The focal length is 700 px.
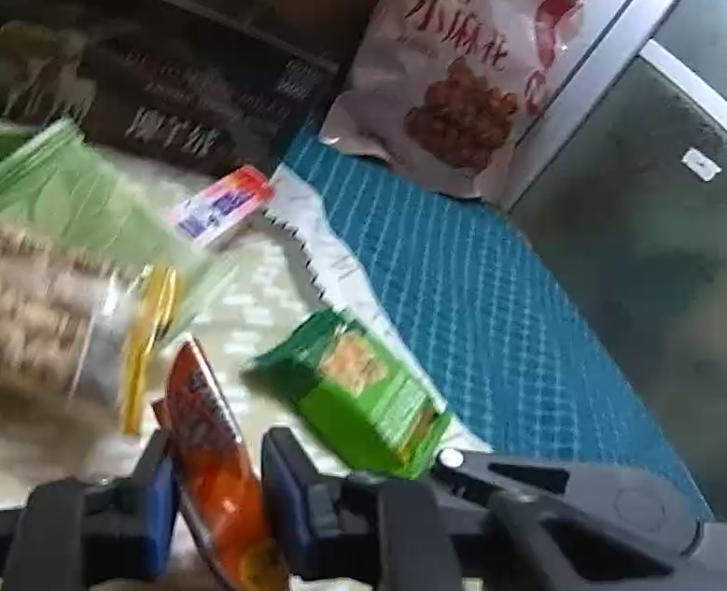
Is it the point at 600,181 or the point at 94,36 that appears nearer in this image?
the point at 94,36

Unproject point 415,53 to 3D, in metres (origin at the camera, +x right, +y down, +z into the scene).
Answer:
(0.043, -0.178, 0.496)

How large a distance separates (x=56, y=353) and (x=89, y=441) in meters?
0.032

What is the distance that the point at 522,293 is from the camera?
49.2 centimetres

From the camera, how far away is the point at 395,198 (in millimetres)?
470

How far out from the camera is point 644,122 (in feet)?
2.174

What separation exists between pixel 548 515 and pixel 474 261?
399 mm

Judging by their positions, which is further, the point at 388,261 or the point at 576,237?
the point at 576,237

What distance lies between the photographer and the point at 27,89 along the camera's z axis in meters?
0.271

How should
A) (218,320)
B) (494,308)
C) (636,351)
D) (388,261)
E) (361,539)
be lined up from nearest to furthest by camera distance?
1. (361,539)
2. (218,320)
3. (388,261)
4. (494,308)
5. (636,351)

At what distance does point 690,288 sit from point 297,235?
462 millimetres

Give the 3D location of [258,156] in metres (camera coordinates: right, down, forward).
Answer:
(-0.055, -0.075, 0.367)

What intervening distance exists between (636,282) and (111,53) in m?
0.564

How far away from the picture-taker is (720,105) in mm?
607

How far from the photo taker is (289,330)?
11.43 inches

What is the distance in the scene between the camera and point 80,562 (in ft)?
0.243

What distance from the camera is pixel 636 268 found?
0.676m

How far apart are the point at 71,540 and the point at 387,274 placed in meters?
0.321

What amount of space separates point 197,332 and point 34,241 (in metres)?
0.083

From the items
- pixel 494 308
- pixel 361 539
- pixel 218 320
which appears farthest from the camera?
pixel 494 308

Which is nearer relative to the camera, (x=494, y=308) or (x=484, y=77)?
(x=494, y=308)

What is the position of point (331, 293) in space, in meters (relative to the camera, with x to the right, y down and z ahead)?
(-0.015, -0.001, 0.336)

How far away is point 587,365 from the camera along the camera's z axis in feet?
1.649
